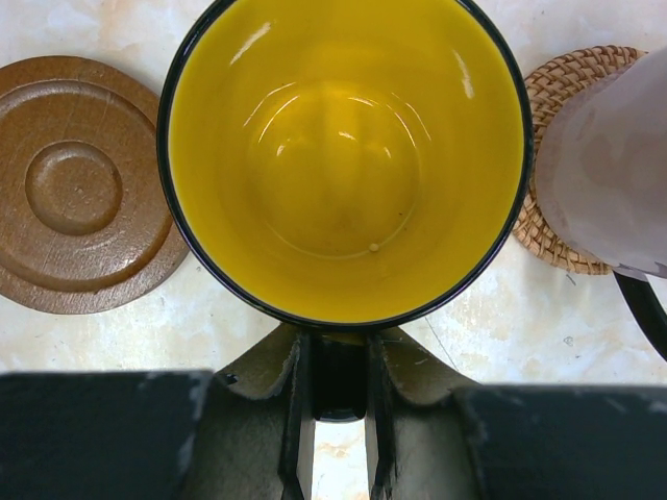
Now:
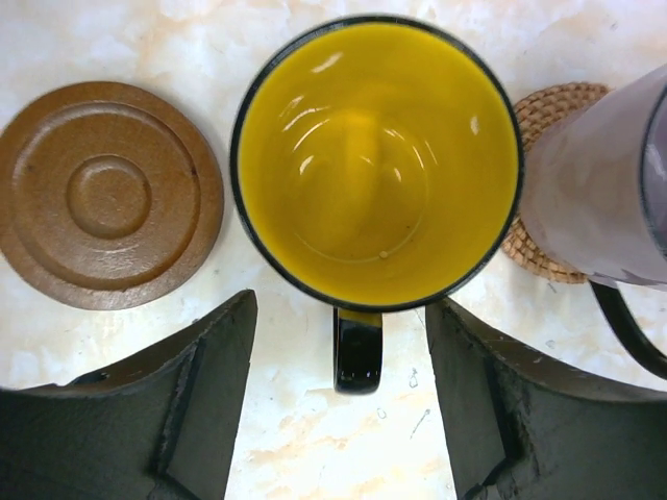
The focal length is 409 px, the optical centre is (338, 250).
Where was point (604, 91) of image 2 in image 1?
[635, 55]
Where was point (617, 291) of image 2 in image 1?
[647, 284]
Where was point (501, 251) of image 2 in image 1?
[515, 240]
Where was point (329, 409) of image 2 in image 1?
hidden
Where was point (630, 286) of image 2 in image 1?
[659, 280]
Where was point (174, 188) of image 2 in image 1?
[147, 176]
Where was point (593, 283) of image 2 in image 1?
[618, 275]
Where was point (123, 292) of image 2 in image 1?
[95, 294]
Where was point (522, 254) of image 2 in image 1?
[538, 243]
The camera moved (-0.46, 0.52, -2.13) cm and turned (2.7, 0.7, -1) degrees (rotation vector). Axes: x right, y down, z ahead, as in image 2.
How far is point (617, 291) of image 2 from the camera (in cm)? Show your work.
Match in image 1: (647, 284)
Lens distortion: small
Corrected for the turn = (647, 284) rotated by (-2.7, -0.7, 1) degrees = (640, 308)
Disparity in x = 640 - 617 = 23 px
Pixels from centre = 640 - 338 = 302 px
Depth = (focal length * move right - pixels from centre * move ahead) / disparity = (409 * (-0.46) - 302 * (-2.13)) / 23 = (-188.14 - (-643.26)) / 23 = 455.12 / 23 = 19.8 cm
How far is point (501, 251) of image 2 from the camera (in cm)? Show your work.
Match in image 1: (515, 240)
Lens distortion: small
Corrected for the turn = (515, 240) rotated by (-2.7, -0.7, 1) degrees = (509, 262)
Disparity in y = 262 - 251 = 11 px
Pixels from centre = 262 - 250 = 12 px
Depth = (focal length * move down - pixels from centre * move ahead) / disparity = (409 * 0.52 - 12 * (-2.13)) / 11 = (212.68 - (-25.56)) / 11 = 238.24 / 11 = 21.7 cm
